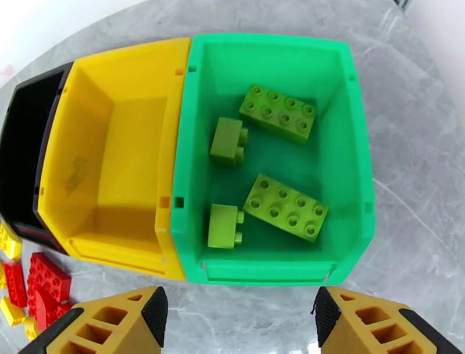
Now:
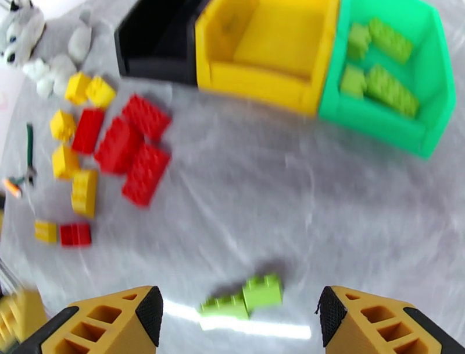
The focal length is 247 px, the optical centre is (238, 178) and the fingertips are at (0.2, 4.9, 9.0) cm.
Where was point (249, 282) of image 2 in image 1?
out of view
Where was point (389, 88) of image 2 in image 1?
[279, 208]
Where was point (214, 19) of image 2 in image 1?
[52, 185]
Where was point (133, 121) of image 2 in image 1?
[41, 283]
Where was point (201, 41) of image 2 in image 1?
[48, 220]
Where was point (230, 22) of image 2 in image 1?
[74, 172]
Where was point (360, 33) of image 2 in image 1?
[227, 135]
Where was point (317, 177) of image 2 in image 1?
[214, 322]
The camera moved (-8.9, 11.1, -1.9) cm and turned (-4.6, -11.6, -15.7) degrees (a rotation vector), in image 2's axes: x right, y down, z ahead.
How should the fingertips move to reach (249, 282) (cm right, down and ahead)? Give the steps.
Same point in image 1: out of view, so can't triangulate
Depth by eye ~ 19.8 cm
Right of the camera ~ 1.0 cm
Down from the camera ~ 8.9 cm
From the fingertips = (right, down, depth) - fingertips = (1.0, 8.9, 19.8) - (0.2, 4.9, 9.0) = (0.8, 4.0, 10.8) cm
Would closing now pinch that exact spot? no
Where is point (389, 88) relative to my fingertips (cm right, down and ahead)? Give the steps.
Same point in image 1: (279, 208)
Lens distortion: too large to triangulate
Depth by eye ~ 19.7 cm
Right of the camera ~ 15.1 cm
Down from the camera ~ -9.0 cm
From the fingertips = (right, down, depth) - fingertips = (15.1, -9.0, 19.7) - (0.2, 4.9, 9.0) = (14.9, -13.9, 10.7) cm
Would closing now pinch that exact spot? no
